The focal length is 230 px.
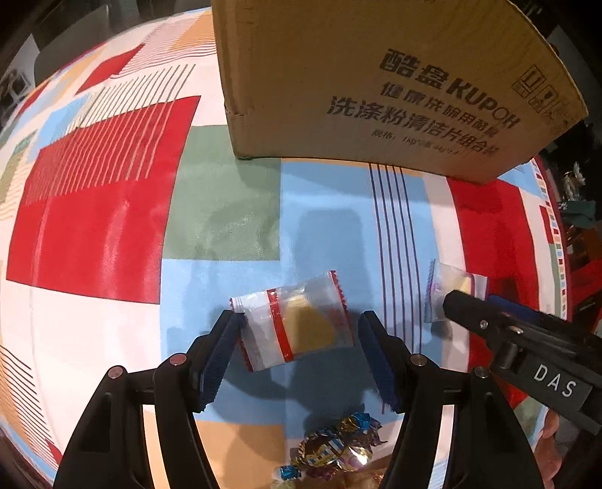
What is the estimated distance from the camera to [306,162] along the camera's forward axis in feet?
0.480

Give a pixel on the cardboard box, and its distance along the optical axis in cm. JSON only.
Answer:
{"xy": [376, 82], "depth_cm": 7.8}

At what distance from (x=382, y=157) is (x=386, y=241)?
0.059 m

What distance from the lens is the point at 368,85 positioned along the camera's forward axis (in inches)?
3.17

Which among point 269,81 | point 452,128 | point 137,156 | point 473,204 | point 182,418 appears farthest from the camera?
point 473,204

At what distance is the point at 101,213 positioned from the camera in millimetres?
122

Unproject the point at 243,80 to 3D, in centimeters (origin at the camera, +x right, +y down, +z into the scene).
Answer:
(-2.3, -7.5, 7.6)

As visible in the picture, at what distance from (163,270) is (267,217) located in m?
0.071

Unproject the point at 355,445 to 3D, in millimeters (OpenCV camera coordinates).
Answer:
(34, 113, 100)

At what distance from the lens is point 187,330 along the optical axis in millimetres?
116

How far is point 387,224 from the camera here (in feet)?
0.473

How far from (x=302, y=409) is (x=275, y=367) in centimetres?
3.1

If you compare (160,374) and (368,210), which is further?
(368,210)

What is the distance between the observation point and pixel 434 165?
14.6cm

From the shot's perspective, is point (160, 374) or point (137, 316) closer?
point (160, 374)

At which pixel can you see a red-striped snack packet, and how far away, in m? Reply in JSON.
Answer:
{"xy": [297, 325], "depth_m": 0.117}

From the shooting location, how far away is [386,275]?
0.137 m

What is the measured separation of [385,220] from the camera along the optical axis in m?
0.145

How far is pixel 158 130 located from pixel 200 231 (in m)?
0.103
